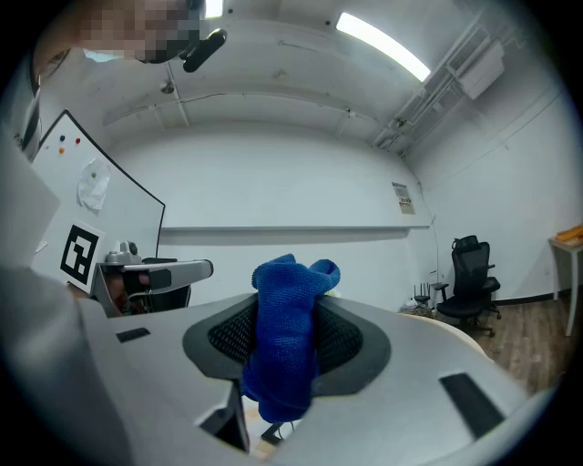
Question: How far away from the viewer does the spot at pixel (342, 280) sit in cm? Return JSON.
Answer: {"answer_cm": 140}

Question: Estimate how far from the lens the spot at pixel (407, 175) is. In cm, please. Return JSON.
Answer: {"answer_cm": 205}

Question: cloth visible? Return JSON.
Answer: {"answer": true}

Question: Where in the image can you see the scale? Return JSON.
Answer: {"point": null}

